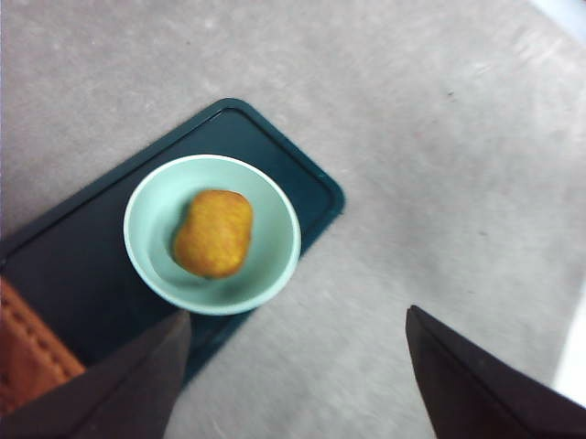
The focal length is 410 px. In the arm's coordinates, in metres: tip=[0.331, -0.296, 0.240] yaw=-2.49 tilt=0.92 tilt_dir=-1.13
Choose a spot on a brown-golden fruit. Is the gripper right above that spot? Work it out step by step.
Brown-golden fruit: at (213, 234)
Spot straight below the gripper: (225, 407)
Gap right in the picture ≈ -0.024 m
Gap up in the picture ≈ 0.109 m
Picture right, in the arm's axes = (cos(yaw), sin(yaw)) = (cos(-2.49), sin(-2.49)) = (-0.795, -0.606)
Picture up, in the arm's axes = (-sin(yaw), cos(yaw)) = (0.606, -0.795)
Move = gap right × picture right + gap up × picture up = -0.024 × (-0.795, -0.606) + 0.109 × (0.606, -0.795) = (0.085, -0.072) m
Target = tip + move = (0.331, -0.296) + (0.085, -0.072) = (0.416, -0.368) m
Distance to move = √(0.085² + (-0.072)²) = 0.111 m
Lined up (within 0.02 m)? 0.111 ≥ 0.02, so no
